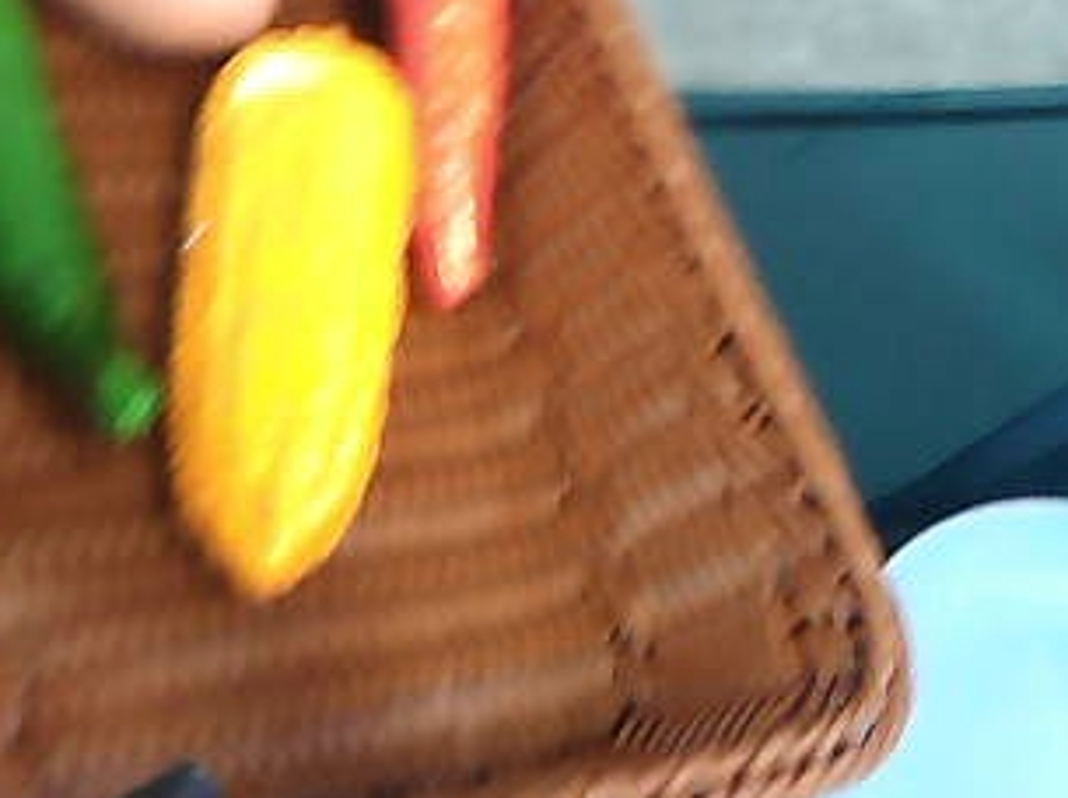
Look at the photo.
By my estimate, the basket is 37 cm from the camera.
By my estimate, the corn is 33 cm from the camera.
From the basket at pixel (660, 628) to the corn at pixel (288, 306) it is 11 cm.
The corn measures 5 cm across.
